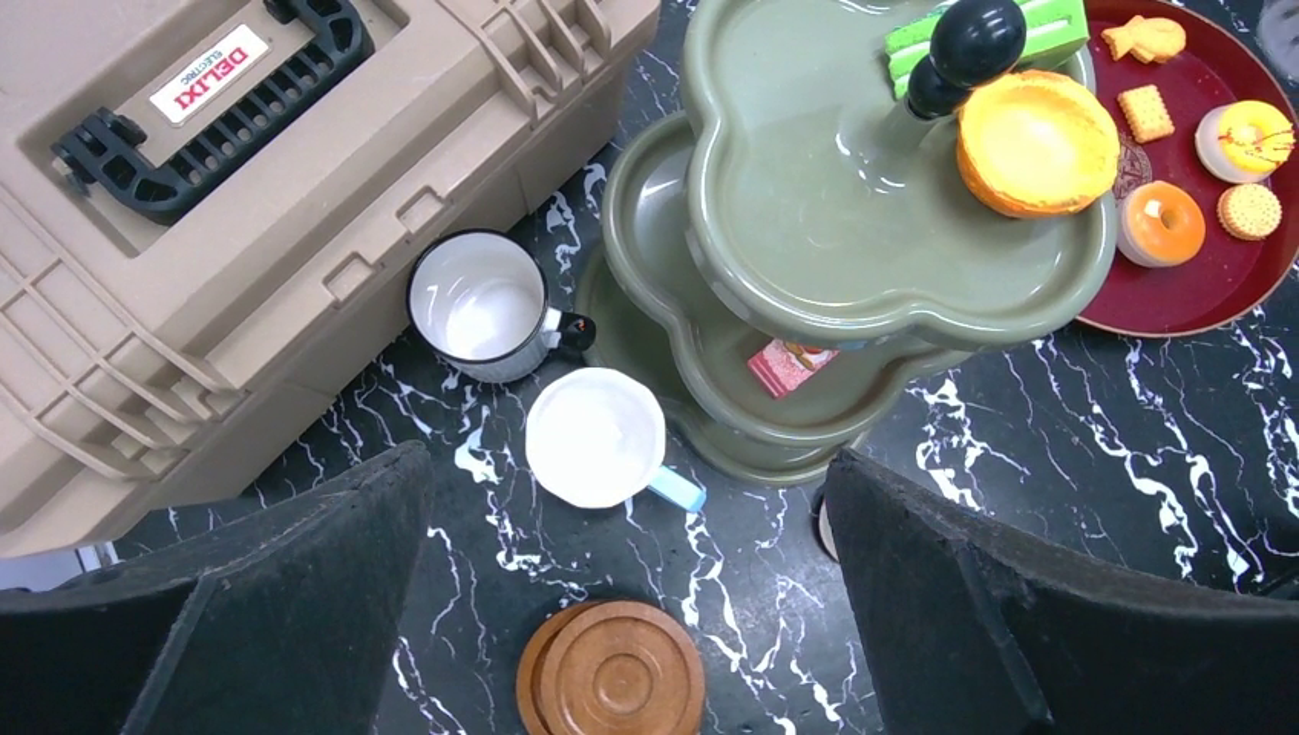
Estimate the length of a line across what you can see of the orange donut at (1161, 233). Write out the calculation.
Real size ≈ 7.0 cm
Edge pixels: (1161, 181), (1161, 267)
Apparent size = 267 - 181 = 86 px
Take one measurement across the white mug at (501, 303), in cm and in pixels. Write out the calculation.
Real size ≈ 8.6 cm
Edge pixels: (443, 357), (540, 268)
Apparent size = √((540 - 443)² + (357 - 268)²) = 132 px
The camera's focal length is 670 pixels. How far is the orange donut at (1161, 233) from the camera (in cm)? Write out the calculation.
Distance = focal length × real size / apparent size = 670 × 7.0 / 86 = 54.5 cm
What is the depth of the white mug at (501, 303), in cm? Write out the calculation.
Distance = focal length × real size / apparent size = 670 × 8.6 / 132 = 43.7 cm
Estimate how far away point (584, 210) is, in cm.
52.9
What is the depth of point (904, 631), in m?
0.106
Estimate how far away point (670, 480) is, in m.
0.399
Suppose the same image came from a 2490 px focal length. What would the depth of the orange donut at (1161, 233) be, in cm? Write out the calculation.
Distance = focal length × real size / apparent size = 2490 × 7.0 / 86 = 202.7 cm
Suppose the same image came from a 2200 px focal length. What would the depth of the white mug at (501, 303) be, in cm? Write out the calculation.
Distance = focal length × real size / apparent size = 2200 × 8.6 / 132 = 143.3 cm
